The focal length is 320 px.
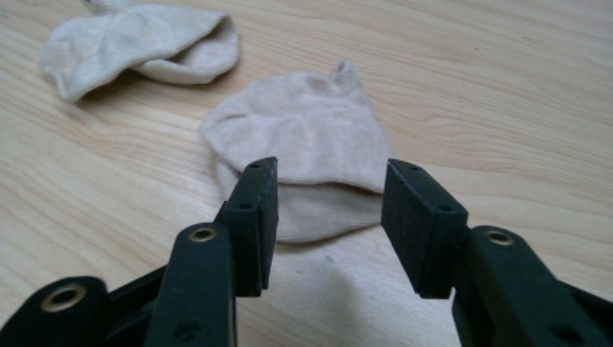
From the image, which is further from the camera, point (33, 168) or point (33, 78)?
point (33, 78)

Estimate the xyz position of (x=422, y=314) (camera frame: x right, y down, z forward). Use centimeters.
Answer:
(4.5, 5.5, 12.1)

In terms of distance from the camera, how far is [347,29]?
23.6cm

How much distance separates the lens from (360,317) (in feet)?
0.39

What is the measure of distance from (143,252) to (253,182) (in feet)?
0.23

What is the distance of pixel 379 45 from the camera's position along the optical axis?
22.8 centimetres

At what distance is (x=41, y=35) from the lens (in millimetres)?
201

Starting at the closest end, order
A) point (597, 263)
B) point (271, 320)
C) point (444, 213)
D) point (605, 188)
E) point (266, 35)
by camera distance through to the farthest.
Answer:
1. point (444, 213)
2. point (271, 320)
3. point (597, 263)
4. point (605, 188)
5. point (266, 35)

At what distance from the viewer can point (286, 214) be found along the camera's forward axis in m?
0.14

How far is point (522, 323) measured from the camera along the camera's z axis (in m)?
0.05

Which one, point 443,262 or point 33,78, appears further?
point 33,78

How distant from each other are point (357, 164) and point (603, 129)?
173mm

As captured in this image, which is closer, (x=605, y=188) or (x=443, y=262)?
(x=443, y=262)

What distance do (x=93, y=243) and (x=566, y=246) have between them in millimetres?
208

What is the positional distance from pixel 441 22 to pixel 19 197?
0.977 ft

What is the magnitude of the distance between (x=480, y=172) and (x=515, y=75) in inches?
4.15

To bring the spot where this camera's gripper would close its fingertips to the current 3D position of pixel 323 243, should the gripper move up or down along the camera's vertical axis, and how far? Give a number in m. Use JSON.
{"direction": "down", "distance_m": 0.024}

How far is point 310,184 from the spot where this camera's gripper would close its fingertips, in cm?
3.0

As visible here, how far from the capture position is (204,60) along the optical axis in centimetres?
18.5

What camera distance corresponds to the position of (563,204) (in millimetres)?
160

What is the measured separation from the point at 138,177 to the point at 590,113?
275 mm

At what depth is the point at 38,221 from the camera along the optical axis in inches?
5.05

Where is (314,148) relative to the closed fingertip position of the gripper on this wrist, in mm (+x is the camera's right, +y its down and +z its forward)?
(-5, -18, 38)

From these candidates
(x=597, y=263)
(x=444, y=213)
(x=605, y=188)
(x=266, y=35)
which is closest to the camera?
(x=444, y=213)

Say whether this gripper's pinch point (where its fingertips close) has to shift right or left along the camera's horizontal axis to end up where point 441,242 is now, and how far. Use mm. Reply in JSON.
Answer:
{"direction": "right", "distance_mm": 22}

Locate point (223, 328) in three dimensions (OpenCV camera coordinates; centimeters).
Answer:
(-1.2, 2.3, 4.6)

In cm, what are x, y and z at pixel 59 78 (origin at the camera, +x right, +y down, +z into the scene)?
(-13.1, -5.0, 16.6)
